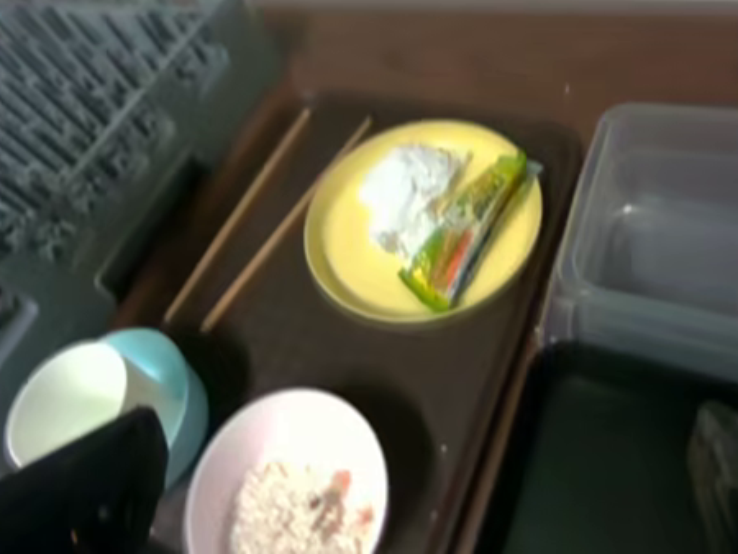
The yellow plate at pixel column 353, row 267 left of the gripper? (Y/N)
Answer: Y
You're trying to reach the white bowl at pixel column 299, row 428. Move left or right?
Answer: Left
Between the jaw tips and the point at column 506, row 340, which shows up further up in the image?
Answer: The point at column 506, row 340
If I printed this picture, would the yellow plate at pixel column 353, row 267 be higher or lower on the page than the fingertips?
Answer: Higher
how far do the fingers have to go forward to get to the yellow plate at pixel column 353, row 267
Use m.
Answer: 0.304 meters
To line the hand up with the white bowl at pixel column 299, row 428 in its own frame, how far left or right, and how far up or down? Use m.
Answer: 0.075 meters left, 0.167 meters down
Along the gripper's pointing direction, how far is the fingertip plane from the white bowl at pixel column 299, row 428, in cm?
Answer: 18.8 centimeters
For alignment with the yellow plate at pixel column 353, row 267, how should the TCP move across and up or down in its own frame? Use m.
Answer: 0.052 meters left, 0.110 meters down
